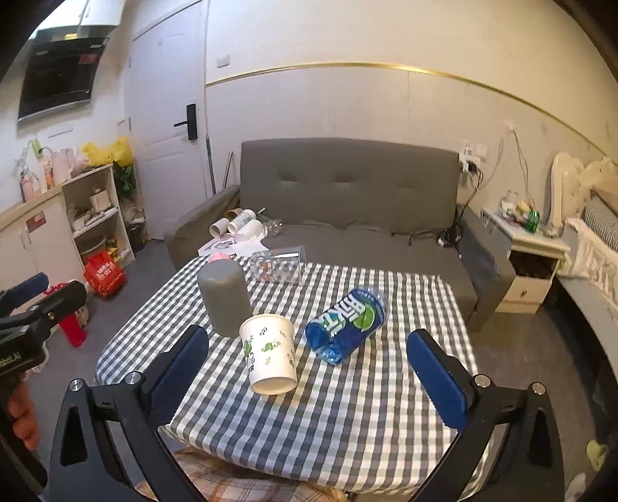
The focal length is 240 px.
The longest side of the blue bottle located at (340, 330) is approximately 12.1 cm.
